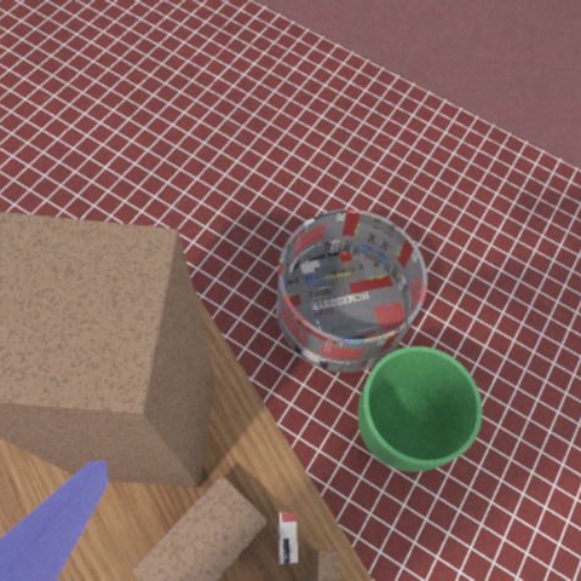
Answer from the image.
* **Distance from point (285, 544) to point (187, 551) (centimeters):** 8
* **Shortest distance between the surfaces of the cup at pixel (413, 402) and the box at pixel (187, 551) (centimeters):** 9
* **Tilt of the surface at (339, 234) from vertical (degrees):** 0
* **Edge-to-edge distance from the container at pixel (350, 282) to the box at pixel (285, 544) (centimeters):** 12
